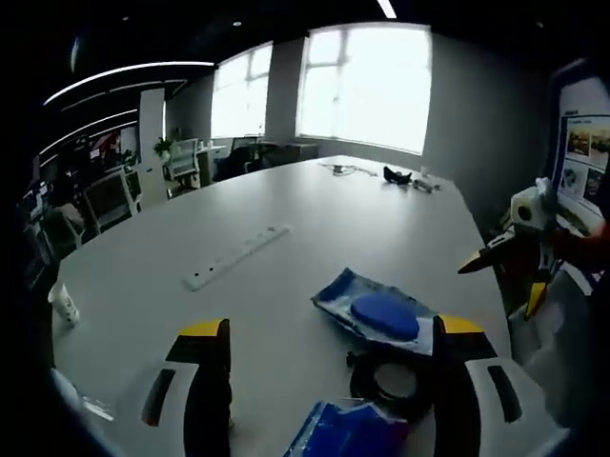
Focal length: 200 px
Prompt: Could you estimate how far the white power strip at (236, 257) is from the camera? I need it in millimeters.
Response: Approx. 396 mm

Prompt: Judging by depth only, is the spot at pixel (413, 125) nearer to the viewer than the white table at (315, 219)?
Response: No

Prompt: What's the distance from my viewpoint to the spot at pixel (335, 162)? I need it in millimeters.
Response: Approx. 1500 mm

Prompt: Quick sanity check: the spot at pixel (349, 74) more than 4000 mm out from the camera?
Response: No

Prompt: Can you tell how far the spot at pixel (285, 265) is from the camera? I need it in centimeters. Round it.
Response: Approx. 39 cm

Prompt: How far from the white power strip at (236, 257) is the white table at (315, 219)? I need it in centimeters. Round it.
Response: Approx. 26 cm

